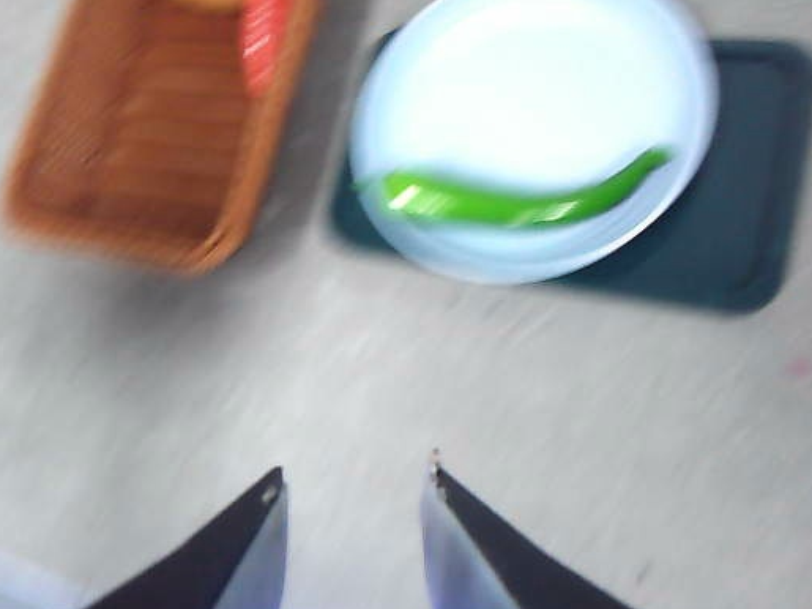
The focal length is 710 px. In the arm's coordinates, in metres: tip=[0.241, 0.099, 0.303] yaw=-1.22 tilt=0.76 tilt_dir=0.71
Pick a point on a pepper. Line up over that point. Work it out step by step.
Pepper: at (429, 199)
Where the gripper would land: (521, 571)
Gap right in the image ≈ -0.033 m
Gap up in the image ≈ 0.203 m
Image right, in the arm's axes = (cos(yaw), sin(yaw)) = (cos(-1.22), sin(-1.22)) = (0.344, -0.939)
Image up, in the arm's axes = (-sin(yaw), cos(yaw)) = (0.939, 0.344)
Move = gap right × image right + gap up × image up = -0.033 × (0.344, -0.939) + 0.203 × (0.939, 0.344) = (0.179, 0.101) m
Target = tip + move = (0.241, 0.099) + (0.179, 0.101) = (0.420, 0.200) m
Length of the move = √(0.179² + 0.101²) = 0.206 m
Already lined up (within 0.02 m)? 0.206 ≥ 0.02, so no
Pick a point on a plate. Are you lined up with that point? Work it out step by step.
Plate: at (530, 81)
Where the gripper would land: (521, 571)
Gap right in the image ≈ 0.027 m
Gap up in the image ≈ 0.289 m
Image right, in the arm's axes = (cos(yaw), sin(yaw)) = (cos(-1.22), sin(-1.22)) = (0.344, -0.939)
Image up, in the arm's axes = (-sin(yaw), cos(yaw)) = (0.939, 0.344)
Move = gap right × image right + gap up × image up = 0.027 × (0.344, -0.939) + 0.289 × (0.939, 0.344) = (0.281, 0.074) m
Target = tip + move = (0.241, 0.099) + (0.281, 0.074) = (0.522, 0.173) m
Length of the move = √(0.281² + 0.074²) = 0.291 m
Lined up (within 0.02 m)? 0.291 ≥ 0.02, so no
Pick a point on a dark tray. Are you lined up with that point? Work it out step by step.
Dark tray: at (716, 248)
Where the gripper would land: (521, 571)
Gap right in the image ≈ 0.116 m
Gap up in the image ≈ 0.168 m
Image right, in the arm's axes = (cos(yaw), sin(yaw)) = (cos(-1.22), sin(-1.22)) = (0.344, -0.939)
Image up, in the arm's axes = (-sin(yaw), cos(yaw)) = (0.939, 0.344)
Move = gap right × image right + gap up × image up = 0.116 × (0.344, -0.939) + 0.168 × (0.939, 0.344) = (0.198, -0.051) m
Target = tip + move = (0.241, 0.099) + (0.198, -0.051) = (0.439, 0.048) m
Length of the move = √(0.198² + (-0.051)²) = 0.204 m
Lined up (within 0.02 m)? 0.204 ≥ 0.02, so no
